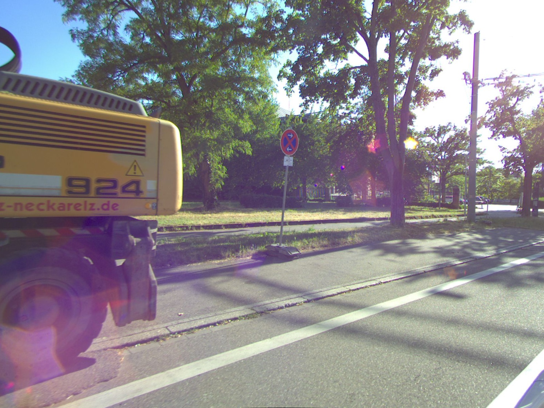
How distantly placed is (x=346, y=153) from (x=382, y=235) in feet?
88.1

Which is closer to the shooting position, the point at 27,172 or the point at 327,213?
the point at 27,172

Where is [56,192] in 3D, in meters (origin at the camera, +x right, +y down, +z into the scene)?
(-1.91, -0.09, 3.08)

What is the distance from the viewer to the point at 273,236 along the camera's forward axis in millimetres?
9574

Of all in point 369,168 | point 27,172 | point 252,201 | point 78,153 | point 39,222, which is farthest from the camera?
point 369,168

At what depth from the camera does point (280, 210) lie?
19319 millimetres

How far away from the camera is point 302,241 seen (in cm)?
929

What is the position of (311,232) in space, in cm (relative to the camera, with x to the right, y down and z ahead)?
(126, 87, 1053)

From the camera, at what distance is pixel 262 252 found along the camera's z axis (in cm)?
816

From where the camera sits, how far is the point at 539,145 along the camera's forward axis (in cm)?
2488

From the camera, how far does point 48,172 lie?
9.94 ft

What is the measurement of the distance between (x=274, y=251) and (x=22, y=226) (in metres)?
5.11

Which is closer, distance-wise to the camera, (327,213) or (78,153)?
(78,153)

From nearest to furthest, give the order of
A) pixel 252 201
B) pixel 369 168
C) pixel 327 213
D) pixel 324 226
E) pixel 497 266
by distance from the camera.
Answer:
1. pixel 497 266
2. pixel 324 226
3. pixel 327 213
4. pixel 252 201
5. pixel 369 168

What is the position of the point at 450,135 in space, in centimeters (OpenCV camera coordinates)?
(1906, -699, 3517)

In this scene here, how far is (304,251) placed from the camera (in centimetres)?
868

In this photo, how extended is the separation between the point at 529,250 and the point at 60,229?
12.4 metres

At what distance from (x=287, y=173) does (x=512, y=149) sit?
2050 centimetres

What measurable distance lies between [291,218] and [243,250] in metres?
7.22

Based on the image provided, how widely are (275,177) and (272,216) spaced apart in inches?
1159

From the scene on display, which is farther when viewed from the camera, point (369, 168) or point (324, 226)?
point (369, 168)

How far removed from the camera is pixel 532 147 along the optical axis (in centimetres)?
2521

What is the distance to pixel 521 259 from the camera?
28.1 feet
